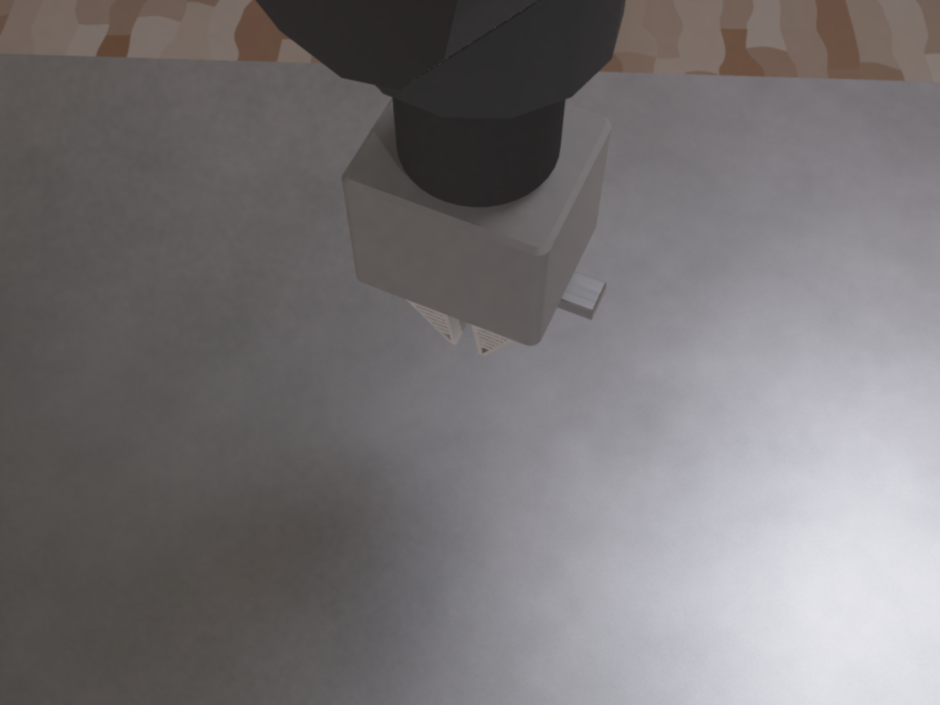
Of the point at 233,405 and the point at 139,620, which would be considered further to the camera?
the point at 233,405

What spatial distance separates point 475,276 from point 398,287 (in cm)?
3.6

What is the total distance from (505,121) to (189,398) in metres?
0.266

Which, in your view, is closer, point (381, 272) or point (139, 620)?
point (381, 272)

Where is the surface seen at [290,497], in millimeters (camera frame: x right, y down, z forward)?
(-76, 61, 499)

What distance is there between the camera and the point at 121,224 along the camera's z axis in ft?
1.927

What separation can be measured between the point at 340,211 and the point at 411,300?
0.697 ft

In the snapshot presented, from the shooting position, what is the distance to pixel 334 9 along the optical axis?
248 mm

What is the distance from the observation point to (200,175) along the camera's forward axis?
607 mm

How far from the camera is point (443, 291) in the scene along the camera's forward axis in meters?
0.379

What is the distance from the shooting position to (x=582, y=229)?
383mm

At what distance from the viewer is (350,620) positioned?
467 mm

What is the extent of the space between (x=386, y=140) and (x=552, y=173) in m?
0.052

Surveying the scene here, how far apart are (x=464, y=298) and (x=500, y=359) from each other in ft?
0.547

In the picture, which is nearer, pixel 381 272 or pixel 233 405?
pixel 381 272

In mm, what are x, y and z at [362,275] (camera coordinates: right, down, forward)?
(-36, -26, 393)

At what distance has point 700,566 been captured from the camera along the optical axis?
482 millimetres

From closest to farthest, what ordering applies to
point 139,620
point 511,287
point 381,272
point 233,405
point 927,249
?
point 511,287
point 381,272
point 139,620
point 233,405
point 927,249

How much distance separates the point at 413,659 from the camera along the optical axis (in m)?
0.458

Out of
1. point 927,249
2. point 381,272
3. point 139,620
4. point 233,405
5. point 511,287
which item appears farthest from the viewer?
point 927,249

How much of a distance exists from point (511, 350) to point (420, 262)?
0.179 m

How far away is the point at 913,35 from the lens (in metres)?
1.968

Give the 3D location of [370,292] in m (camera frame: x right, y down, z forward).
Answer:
(-0.048, -0.029, 0.564)
